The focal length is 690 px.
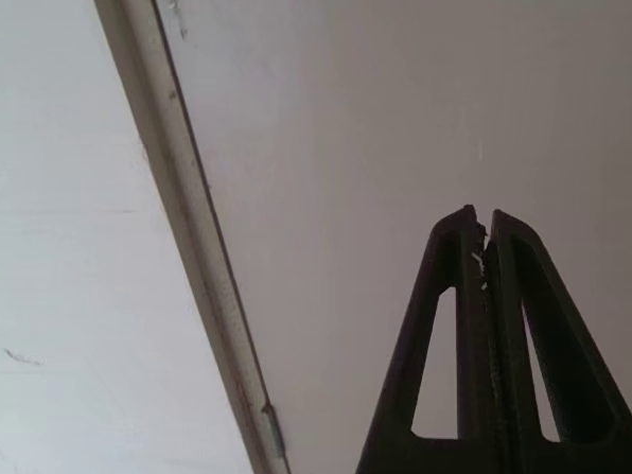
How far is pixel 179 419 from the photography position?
87.5 centimetres

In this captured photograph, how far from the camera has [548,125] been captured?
584mm

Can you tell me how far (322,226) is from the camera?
2.268 feet

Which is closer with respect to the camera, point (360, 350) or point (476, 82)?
point (476, 82)

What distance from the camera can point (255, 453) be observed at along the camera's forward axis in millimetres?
915

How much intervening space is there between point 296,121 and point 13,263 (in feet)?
1.100

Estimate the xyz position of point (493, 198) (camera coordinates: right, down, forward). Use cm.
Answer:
(17.1, -3.7, 63.8)

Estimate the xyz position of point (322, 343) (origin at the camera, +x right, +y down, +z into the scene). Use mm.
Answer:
(13, 121, 795)

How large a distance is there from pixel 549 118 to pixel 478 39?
0.096m

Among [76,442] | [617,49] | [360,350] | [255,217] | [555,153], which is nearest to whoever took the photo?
[617,49]

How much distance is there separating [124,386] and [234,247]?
9.87 inches

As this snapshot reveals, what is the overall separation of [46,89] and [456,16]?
34.2 centimetres

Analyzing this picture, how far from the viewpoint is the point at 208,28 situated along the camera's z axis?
1.912 ft

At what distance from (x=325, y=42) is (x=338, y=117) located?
67 millimetres

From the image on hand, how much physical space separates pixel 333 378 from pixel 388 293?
0.158m

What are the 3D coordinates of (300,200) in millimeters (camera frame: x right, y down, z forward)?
(-10, -35, 675)

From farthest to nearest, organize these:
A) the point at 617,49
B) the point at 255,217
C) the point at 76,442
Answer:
the point at 76,442
the point at 255,217
the point at 617,49

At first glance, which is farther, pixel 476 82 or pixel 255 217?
pixel 255 217

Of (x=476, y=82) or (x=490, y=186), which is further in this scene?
(x=490, y=186)

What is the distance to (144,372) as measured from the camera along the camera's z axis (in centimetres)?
82.7

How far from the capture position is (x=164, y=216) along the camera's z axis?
0.677m

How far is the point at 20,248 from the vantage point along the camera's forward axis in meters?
0.731

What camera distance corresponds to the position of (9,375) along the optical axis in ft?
2.841
